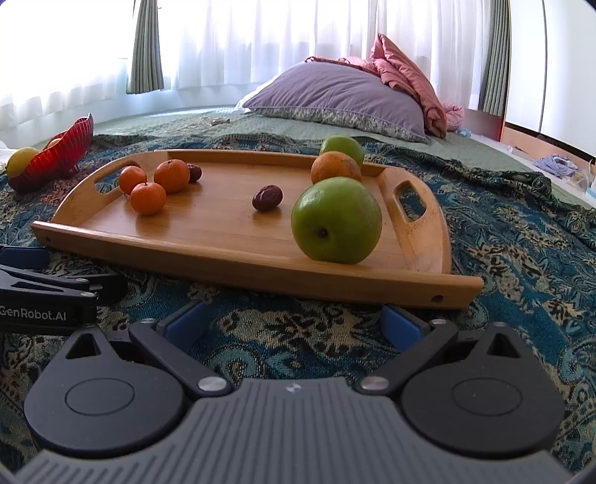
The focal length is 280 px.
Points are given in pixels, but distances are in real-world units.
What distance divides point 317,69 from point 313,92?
0.147 meters

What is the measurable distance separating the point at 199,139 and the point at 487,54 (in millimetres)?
1737

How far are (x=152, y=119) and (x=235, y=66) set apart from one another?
67.1cm

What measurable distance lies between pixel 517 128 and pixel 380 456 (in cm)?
173.8

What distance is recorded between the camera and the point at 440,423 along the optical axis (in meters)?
0.040

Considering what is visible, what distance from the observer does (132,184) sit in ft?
0.840

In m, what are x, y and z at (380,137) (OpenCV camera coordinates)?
(0.247, -0.295, 0.751)

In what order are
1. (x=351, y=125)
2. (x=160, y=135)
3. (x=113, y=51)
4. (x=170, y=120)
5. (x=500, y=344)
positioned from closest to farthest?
(x=500, y=344)
(x=160, y=135)
(x=351, y=125)
(x=170, y=120)
(x=113, y=51)

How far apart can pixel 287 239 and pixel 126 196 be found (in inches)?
7.90

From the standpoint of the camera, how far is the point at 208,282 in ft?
0.551

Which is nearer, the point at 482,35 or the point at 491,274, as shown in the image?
the point at 491,274

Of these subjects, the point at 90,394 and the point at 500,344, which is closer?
the point at 90,394

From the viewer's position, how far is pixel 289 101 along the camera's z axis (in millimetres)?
905

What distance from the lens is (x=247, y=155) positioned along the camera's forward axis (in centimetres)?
36.8

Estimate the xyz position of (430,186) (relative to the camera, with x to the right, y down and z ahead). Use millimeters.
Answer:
(195, -75, 363)

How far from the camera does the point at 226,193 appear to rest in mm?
282

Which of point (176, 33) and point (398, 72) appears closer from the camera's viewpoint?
point (398, 72)

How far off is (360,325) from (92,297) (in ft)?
0.439

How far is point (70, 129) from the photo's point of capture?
318 mm

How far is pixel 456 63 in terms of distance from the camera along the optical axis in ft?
3.947

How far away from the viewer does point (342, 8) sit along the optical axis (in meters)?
1.157

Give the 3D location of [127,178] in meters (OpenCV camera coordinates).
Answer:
(-0.179, -0.064, 0.254)

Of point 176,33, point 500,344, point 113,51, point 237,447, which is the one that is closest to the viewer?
point 237,447
